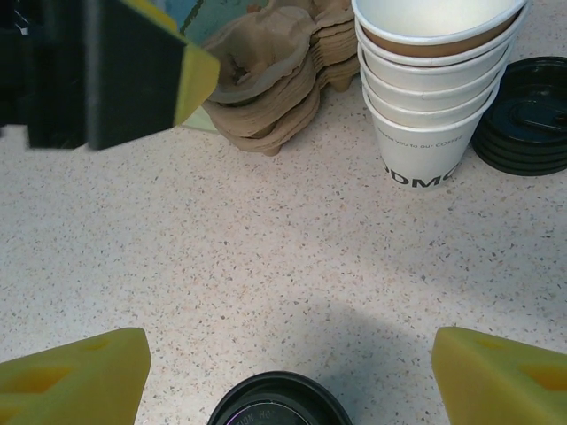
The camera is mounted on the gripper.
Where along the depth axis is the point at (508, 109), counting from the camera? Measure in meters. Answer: 0.287
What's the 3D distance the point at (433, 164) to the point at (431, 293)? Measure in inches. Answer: 4.1
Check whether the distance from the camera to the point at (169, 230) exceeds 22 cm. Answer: yes
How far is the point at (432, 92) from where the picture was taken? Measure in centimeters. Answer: 19.1
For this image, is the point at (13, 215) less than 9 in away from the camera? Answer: no
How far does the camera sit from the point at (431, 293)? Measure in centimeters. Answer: 28.2
